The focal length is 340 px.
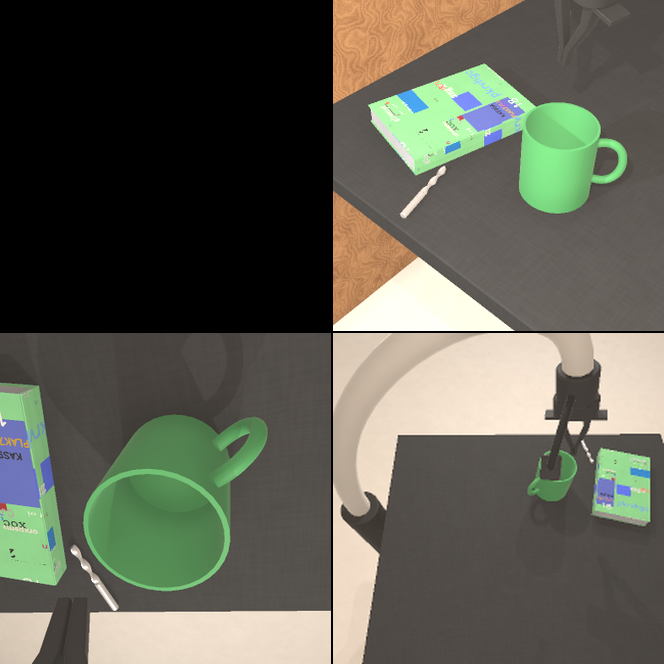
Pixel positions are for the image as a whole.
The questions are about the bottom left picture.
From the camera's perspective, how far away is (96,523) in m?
0.216

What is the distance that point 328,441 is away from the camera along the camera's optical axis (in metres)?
0.253

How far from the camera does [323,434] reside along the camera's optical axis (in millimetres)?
251

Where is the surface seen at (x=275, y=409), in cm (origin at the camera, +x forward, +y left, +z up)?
(24.8, -7.8, 6.3)

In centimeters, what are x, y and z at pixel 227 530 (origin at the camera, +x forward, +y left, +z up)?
(18.7, -3.4, -1.8)

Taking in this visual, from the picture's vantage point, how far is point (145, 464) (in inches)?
7.16

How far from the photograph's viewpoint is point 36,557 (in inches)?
12.65

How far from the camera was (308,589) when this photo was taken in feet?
1.059

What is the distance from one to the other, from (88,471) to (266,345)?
0.168 m

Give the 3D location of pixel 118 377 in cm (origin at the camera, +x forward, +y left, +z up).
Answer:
(25.4, 3.6, 8.9)

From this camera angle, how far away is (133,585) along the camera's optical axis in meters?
0.359

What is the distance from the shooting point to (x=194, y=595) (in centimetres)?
35.1

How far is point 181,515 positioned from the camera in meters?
0.292

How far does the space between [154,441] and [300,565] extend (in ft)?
0.625
